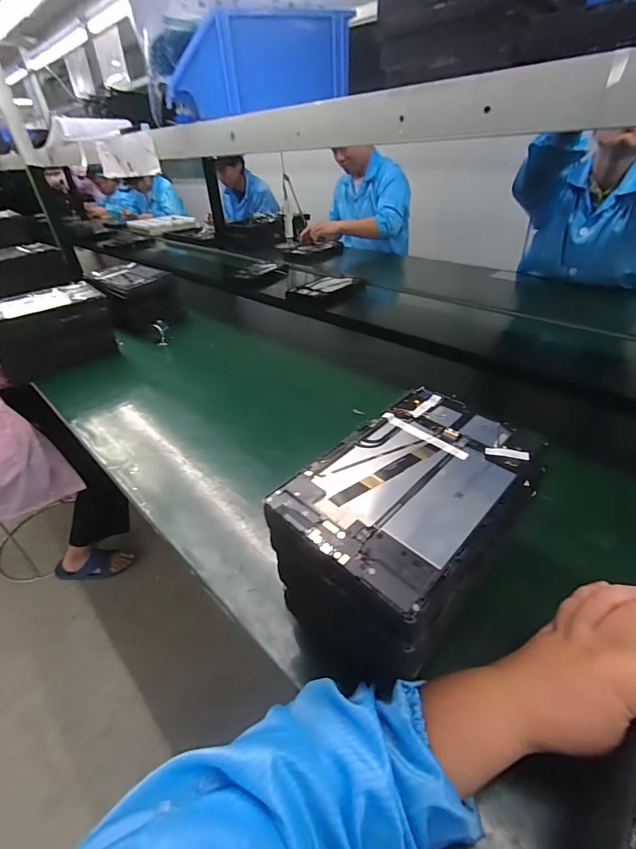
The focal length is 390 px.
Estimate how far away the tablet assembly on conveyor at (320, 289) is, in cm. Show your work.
Opposite edges: (293, 303), (358, 278)
Actual span ≈ 23.6 cm
Apparent span = √((358 - 293)² + (303 - 278)²) = 70 px
Distance = focal length · actual span / apparent span = 390 · 23.6 / 70 = 131.5 cm
